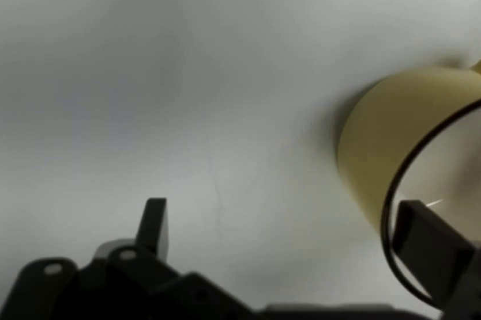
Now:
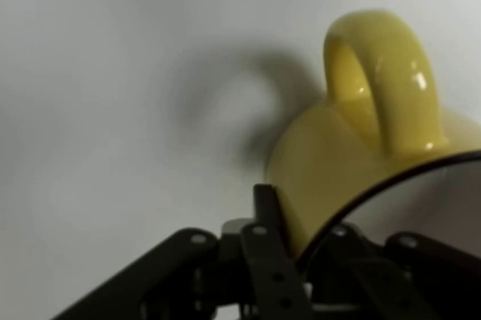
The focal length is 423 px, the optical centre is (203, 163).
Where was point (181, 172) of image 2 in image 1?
[309, 164]
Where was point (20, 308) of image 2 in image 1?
hidden
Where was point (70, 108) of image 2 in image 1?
[225, 113]
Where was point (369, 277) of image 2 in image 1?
on the gripper
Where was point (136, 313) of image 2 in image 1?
on the gripper
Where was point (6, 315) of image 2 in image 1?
hidden
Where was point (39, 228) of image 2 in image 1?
[188, 217]
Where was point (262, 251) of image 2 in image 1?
on the gripper
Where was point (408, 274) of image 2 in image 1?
on the gripper
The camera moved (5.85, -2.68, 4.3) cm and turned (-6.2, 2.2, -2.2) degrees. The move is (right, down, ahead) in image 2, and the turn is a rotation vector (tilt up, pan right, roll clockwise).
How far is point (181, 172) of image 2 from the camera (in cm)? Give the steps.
Same point in image 1: (309, 164)
Lens distortion: small
Without the rotation = (309, 164) rotated by (6.2, -2.2, 2.2) degrees = (293, 122)
Parallax in x = 293 - 181 = 112 px
Pixels from centre = 293 - 203 = 90 px
Depth = (focal length * move right - pixels from centre * move ahead) / parallax = (423 * 5.85 - 90 * 4.3) / 112 = (2474.55 - 387) / 112 = 2087.55 / 112 = 18.6 cm
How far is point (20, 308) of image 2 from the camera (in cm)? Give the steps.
Same point in image 1: hidden, so can't triangulate
Depth by eye: about 22.5 cm
